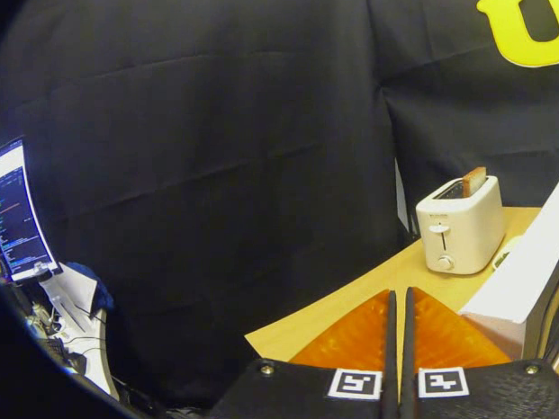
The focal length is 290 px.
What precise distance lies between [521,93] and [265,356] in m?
0.919

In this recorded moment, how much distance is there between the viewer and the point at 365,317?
116 millimetres

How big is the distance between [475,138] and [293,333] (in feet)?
2.586

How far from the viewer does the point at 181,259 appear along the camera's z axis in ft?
2.629

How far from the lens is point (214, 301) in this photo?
84.4cm

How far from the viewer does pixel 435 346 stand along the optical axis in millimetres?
85

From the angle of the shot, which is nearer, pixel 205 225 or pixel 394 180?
pixel 205 225

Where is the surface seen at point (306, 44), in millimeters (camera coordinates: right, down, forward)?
(37, -605, 829)

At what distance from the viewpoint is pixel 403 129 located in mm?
952

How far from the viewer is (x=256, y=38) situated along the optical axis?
30.58 inches

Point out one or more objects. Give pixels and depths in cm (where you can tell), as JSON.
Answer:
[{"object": "lit monitor", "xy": [12, 209]}, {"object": "white toaster", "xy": [461, 226], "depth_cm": 43.3}]

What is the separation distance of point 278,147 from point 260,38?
1.308 feet

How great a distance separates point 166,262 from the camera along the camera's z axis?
787mm

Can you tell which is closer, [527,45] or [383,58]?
[527,45]

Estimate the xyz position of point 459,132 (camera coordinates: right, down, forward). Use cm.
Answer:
(54.5, -27.6, 75.8)

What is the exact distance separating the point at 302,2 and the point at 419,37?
1.469ft

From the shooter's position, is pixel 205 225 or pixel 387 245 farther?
pixel 387 245

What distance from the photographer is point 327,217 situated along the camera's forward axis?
36.95 inches
